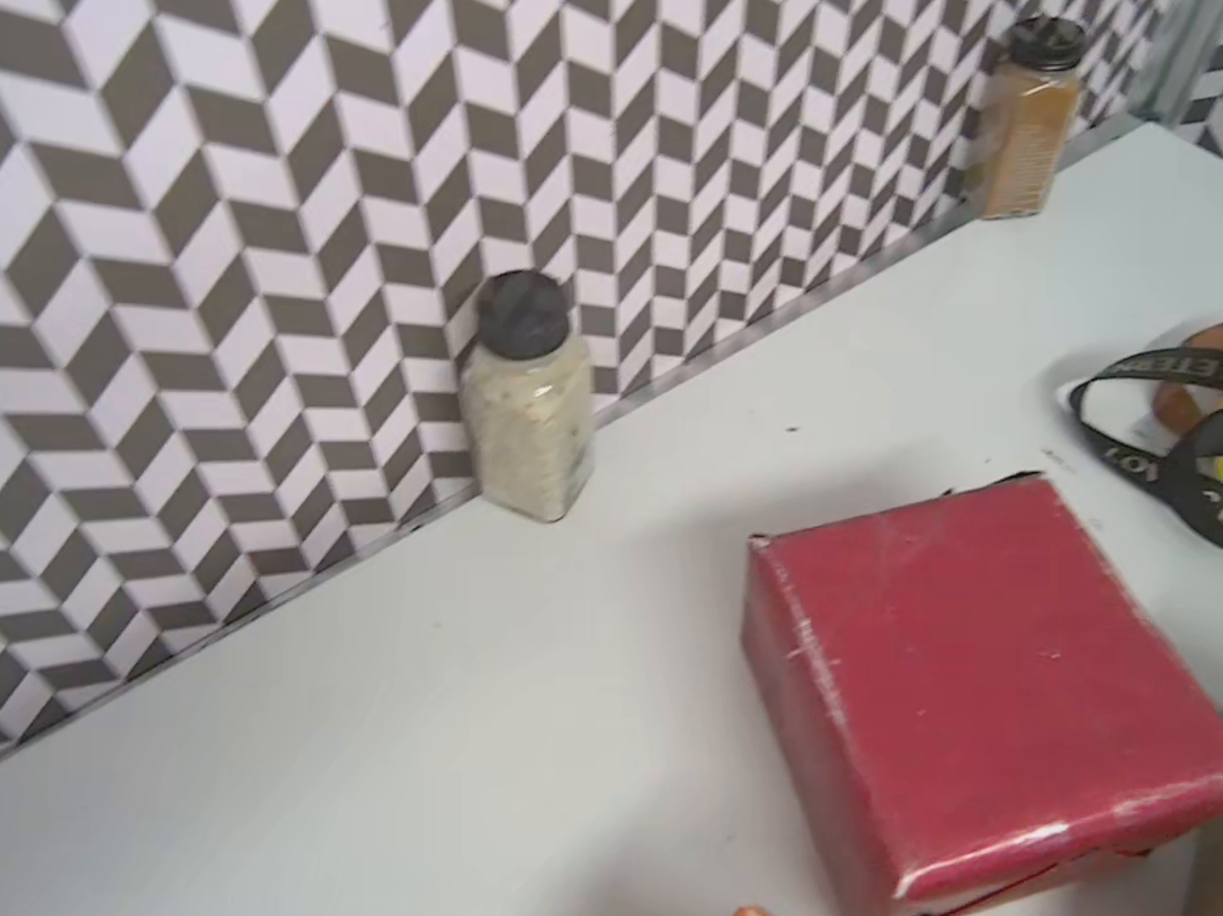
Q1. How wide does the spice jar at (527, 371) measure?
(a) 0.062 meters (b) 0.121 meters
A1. a

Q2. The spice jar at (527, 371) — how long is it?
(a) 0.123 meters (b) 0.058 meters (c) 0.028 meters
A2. a

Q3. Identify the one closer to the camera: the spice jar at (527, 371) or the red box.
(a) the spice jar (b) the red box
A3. b

